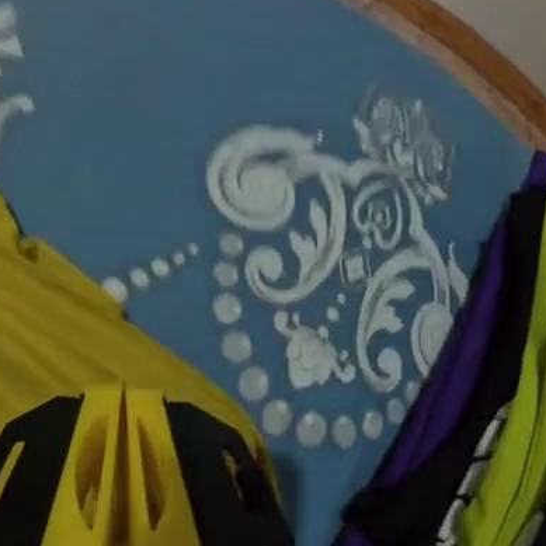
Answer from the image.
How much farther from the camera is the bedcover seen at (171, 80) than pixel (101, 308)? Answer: 12.7 centimetres
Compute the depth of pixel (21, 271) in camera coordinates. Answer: 24.2 centimetres
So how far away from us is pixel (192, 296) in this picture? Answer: 29.2 centimetres
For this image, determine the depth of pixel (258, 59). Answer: 43.7 centimetres
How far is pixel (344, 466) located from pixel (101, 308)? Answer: 21.6 centimetres
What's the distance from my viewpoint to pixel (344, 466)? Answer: 28.3 centimetres
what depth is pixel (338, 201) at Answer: 38.3 centimetres
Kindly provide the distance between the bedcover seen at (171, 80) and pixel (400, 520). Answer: 41.2 centimetres
